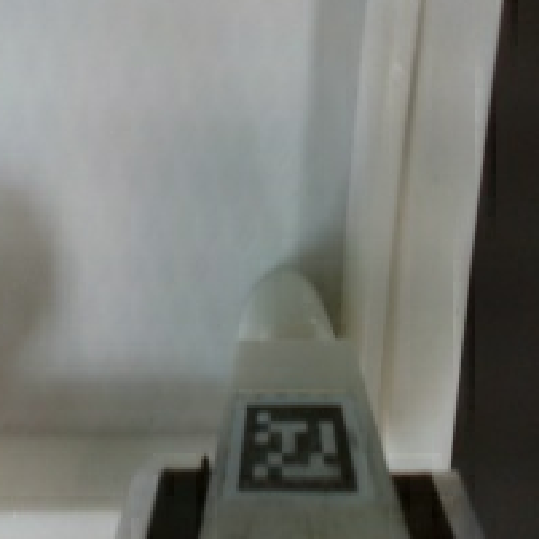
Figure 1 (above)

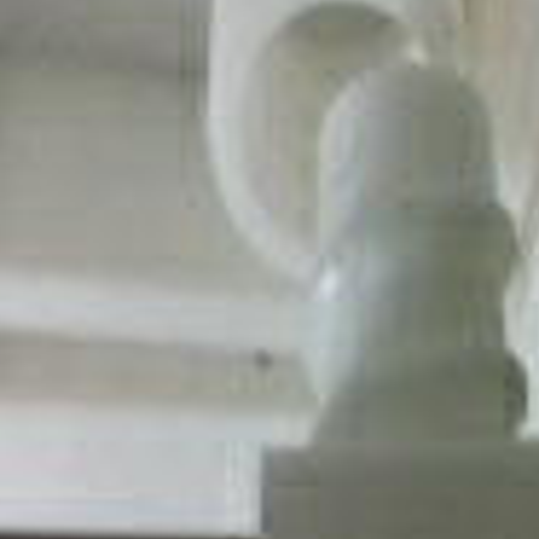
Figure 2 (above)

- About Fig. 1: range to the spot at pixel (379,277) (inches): 4.8
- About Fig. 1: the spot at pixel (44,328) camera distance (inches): 5.5
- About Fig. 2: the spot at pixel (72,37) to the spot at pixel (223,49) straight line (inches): 1.3
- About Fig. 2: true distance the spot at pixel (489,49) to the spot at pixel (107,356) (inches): 2.6
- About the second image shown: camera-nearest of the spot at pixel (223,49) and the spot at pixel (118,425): spot at pixel (223,49)
